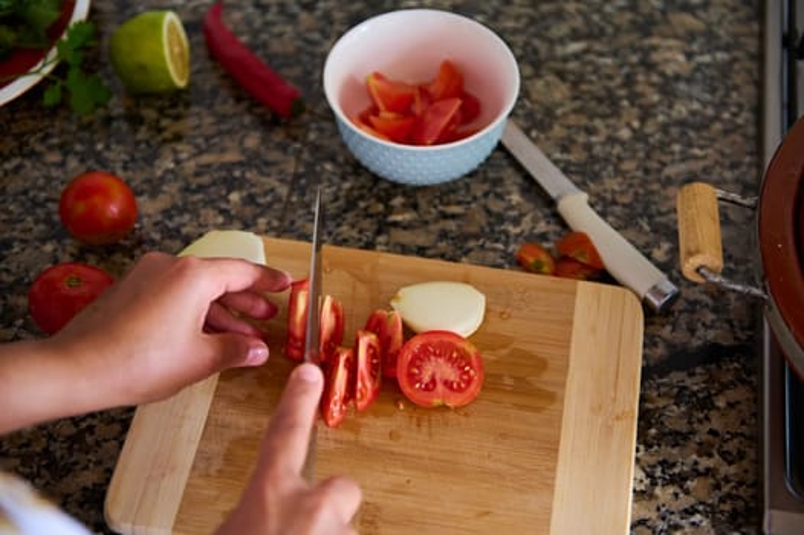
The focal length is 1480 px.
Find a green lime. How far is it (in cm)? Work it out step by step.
Pixel: (152, 52)
Edge pixels: (142, 12), (159, 92)
Size in pixels = sqrt((159 - 142)^2 + (92 - 12)^2) = 82 px
True size: about 6.1 cm
Distance from the camera = focal length * true size / size in pixels = 1480 * 6.1 / 82 = 110.1 cm
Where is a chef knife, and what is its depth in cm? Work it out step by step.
Pixel: (312, 320)
Edge pixels: (309, 479), (318, 188)
Size in pixels = sqrt((318 - 309)^2 + (479 - 188)^2) = 291 px
True size: about 17.4 cm
Distance from the camera = focal length * true size / size in pixels = 1480 * 17.4 / 291 = 88.5 cm
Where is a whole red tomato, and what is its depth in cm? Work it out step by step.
Pixel: (64, 294)
Edge pixels: (31, 315), (101, 269)
Size in pixels = sqrt((101 - 31)^2 + (315 - 269)^2) = 84 px
True size: about 5.7 cm
Distance from the camera = focal length * true size / size in pixels = 1480 * 5.7 / 84 = 100.4 cm
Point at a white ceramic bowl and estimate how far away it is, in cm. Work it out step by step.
Pixel: (419, 64)
Edge pixels: (324, 78), (515, 97)
Size in pixels = sqrt((515 - 324)^2 + (97 - 78)^2) = 192 px
True size: about 14.1 cm
Distance from the camera = focal length * true size / size in pixels = 1480 * 14.1 / 192 = 108.7 cm
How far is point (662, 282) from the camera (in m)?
1.011
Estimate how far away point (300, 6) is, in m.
1.223
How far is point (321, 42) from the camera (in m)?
1.198
